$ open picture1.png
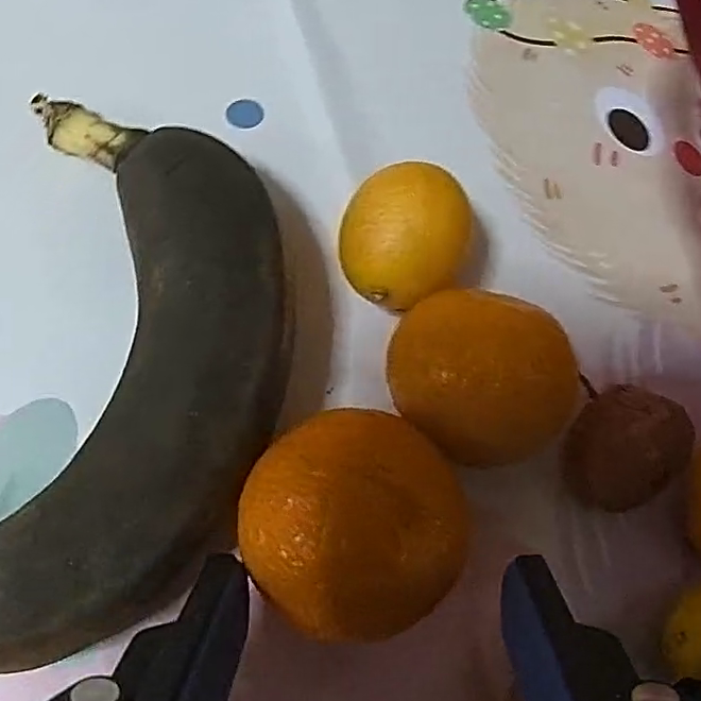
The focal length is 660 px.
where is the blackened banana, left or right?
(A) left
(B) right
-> A
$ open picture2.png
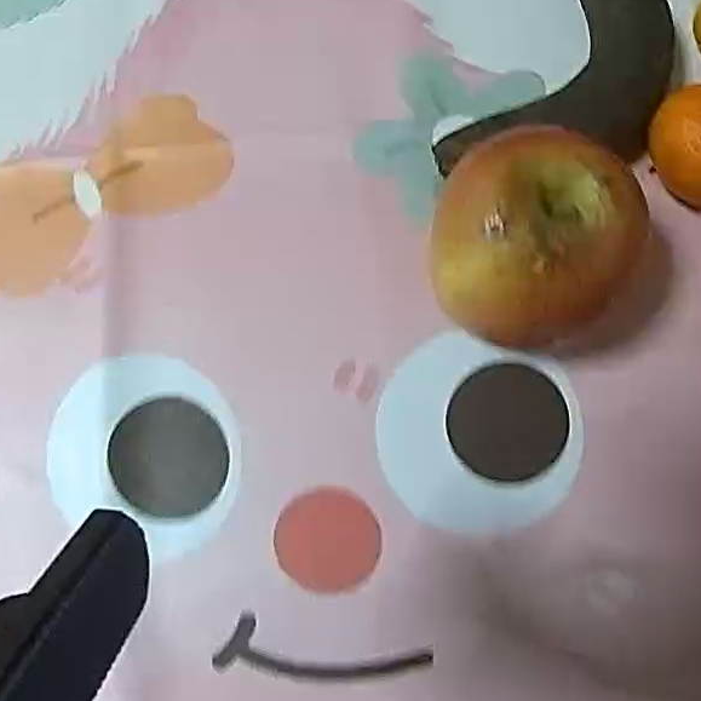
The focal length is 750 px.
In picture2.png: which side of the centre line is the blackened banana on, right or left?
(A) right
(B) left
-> A
